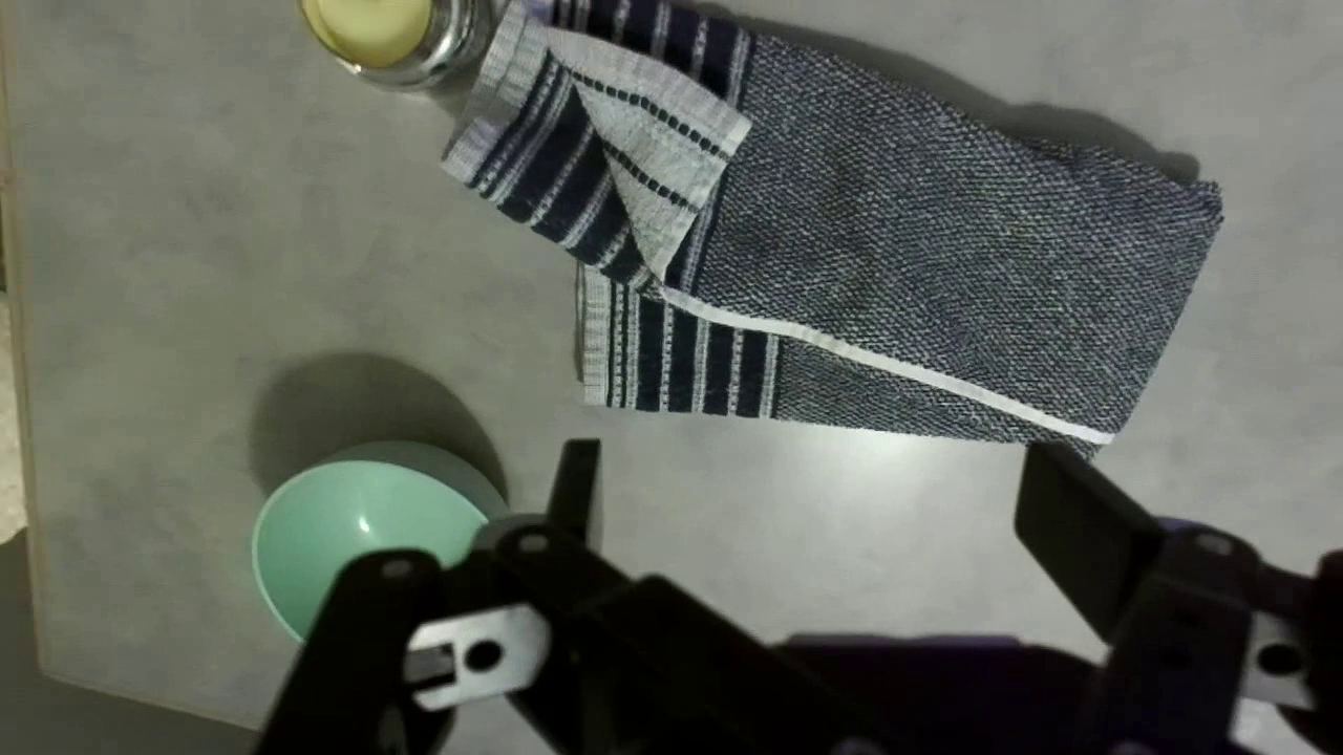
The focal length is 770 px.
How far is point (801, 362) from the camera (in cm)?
43.1
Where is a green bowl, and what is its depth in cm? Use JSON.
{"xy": [357, 535], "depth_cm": 50.3}
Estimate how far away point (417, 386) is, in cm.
47.3
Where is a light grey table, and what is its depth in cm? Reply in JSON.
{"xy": [158, 263], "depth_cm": 45.3}
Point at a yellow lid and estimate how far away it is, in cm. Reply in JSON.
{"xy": [388, 33], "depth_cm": 33.1}
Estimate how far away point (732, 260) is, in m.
0.395
